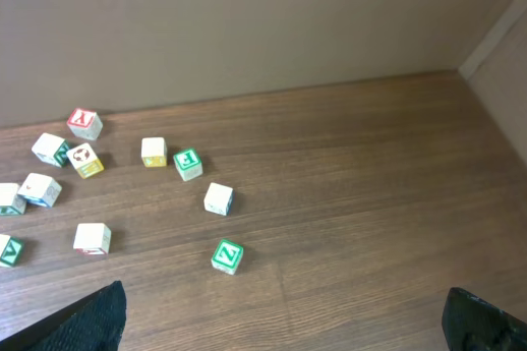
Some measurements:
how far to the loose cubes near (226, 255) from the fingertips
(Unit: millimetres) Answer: 323 millimeters
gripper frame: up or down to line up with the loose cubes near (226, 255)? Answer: down
